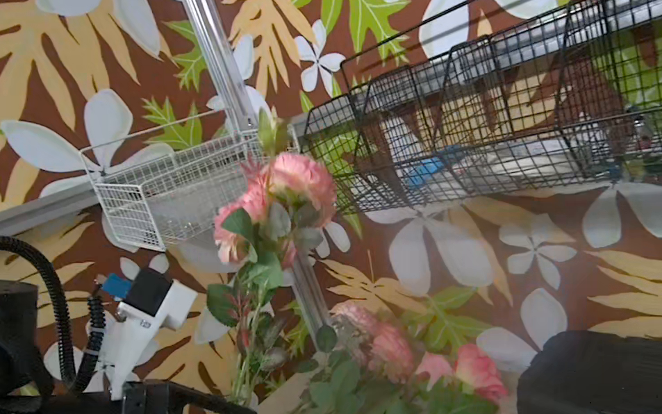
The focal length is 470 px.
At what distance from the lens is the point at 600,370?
453 mm

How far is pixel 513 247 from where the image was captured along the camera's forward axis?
1.972 ft

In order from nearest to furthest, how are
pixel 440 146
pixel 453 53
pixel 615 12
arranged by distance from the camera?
pixel 615 12
pixel 453 53
pixel 440 146

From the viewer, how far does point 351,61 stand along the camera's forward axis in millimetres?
683

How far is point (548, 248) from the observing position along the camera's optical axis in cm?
56.5

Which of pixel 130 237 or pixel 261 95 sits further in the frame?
pixel 261 95

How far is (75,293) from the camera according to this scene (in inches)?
27.30

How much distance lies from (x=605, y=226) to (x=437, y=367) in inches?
10.59

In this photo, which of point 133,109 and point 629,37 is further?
point 133,109

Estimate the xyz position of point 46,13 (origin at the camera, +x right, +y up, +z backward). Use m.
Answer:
(-0.386, 0.241, -0.716)

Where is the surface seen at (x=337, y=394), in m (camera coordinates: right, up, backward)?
(0.010, -0.247, -0.632)

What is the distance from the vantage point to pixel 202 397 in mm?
348

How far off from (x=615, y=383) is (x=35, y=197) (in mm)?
744

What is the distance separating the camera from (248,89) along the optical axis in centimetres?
87.2

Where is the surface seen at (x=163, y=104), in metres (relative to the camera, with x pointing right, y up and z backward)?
(-0.266, 0.149, -0.813)

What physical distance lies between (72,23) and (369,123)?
1.454 ft

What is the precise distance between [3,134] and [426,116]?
1.807 ft

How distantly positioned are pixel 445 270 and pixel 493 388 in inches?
7.37

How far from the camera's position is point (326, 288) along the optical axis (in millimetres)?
926

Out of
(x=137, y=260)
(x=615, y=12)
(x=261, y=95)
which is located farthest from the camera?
(x=261, y=95)

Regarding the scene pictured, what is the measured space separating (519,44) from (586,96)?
8.5cm

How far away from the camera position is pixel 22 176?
2.205 ft
